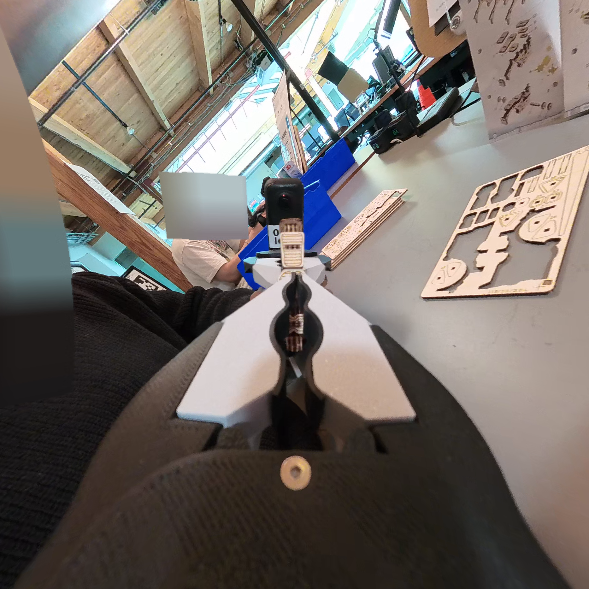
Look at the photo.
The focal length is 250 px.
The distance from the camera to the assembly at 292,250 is 15.9 centimeters.
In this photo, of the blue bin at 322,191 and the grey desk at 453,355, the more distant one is the blue bin.
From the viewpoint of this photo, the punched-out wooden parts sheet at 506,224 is 22.2 centimeters away.
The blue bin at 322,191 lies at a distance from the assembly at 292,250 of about 49.2 centimeters.
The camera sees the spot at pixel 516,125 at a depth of 31.1 centimeters.
